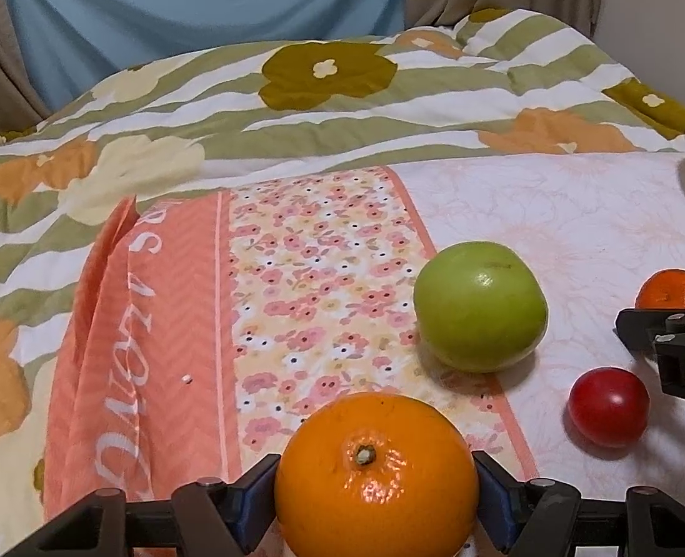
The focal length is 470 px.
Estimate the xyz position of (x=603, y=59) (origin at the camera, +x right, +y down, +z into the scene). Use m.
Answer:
(0.610, -0.565, 0.920)

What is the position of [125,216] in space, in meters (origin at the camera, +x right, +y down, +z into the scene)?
(-0.139, -0.044, 0.276)

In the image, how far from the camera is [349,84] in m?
0.812

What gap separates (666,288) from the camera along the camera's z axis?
17.8 centimetres

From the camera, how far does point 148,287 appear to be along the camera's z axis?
0.233m

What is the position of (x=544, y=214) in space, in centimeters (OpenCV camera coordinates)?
(12.1, -4.2, 26.3)

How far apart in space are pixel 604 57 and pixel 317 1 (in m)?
0.832

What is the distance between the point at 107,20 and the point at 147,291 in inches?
52.36

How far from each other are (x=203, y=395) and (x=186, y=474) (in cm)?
3.7

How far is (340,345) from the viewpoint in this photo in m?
0.204

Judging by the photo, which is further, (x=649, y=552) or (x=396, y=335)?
(x=396, y=335)

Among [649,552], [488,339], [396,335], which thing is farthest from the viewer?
[396,335]

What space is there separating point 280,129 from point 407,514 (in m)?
0.695

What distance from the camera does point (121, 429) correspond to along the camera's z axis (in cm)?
14.8

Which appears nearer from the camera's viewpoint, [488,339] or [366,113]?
[488,339]

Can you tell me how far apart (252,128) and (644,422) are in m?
0.737

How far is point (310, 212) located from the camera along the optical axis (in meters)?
0.279

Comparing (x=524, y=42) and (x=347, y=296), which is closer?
(x=347, y=296)

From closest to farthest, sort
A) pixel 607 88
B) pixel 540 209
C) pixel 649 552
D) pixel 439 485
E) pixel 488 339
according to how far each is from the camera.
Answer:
1. pixel 649 552
2. pixel 439 485
3. pixel 488 339
4. pixel 540 209
5. pixel 607 88

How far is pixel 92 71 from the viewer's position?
1195 mm

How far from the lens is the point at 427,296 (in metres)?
0.170

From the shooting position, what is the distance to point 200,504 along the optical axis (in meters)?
0.089

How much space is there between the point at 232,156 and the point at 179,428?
580mm
